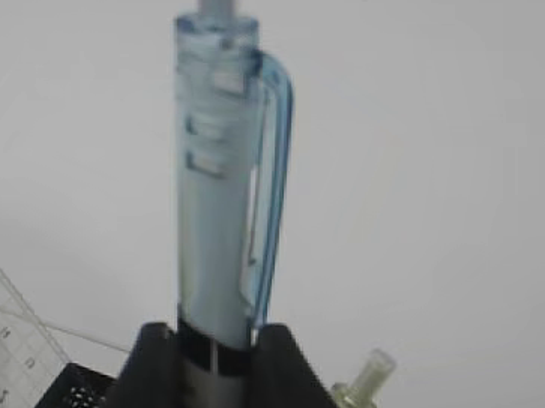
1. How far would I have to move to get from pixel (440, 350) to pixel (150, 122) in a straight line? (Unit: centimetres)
24.1 centimeters
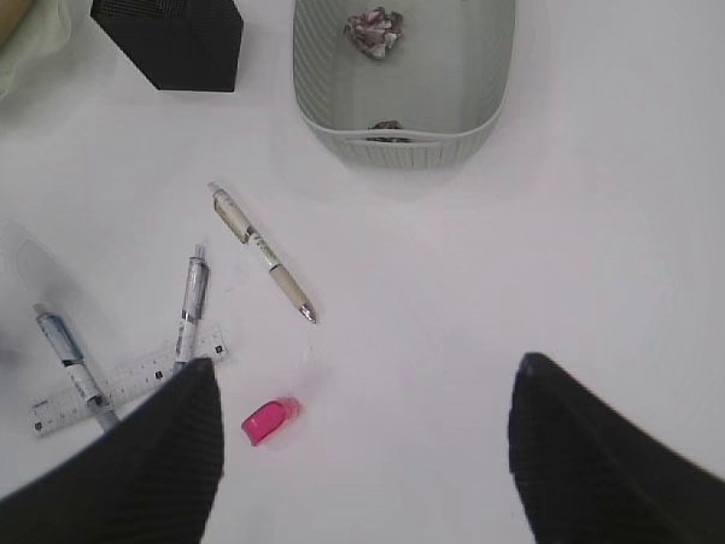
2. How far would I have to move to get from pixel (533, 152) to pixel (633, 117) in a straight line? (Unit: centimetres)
8.4 centimeters
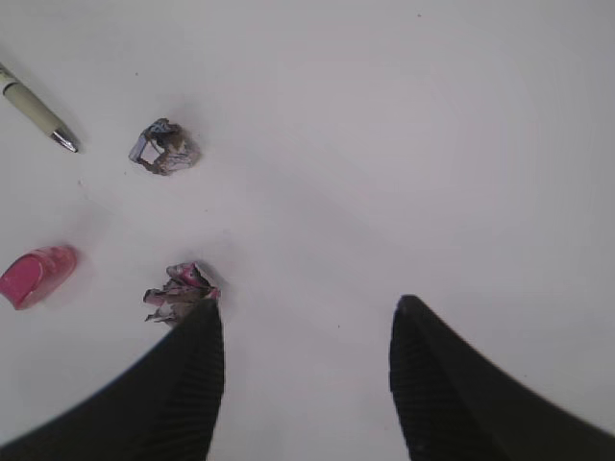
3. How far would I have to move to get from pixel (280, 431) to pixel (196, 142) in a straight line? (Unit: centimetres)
19.1 centimeters
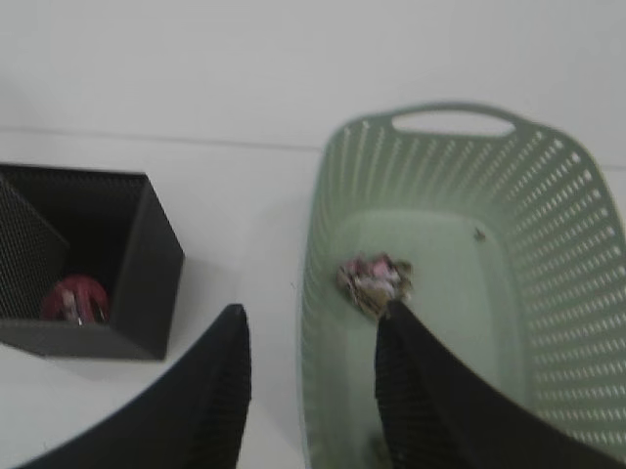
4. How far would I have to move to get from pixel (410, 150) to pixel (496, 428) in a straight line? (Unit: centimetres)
23.1 centimeters
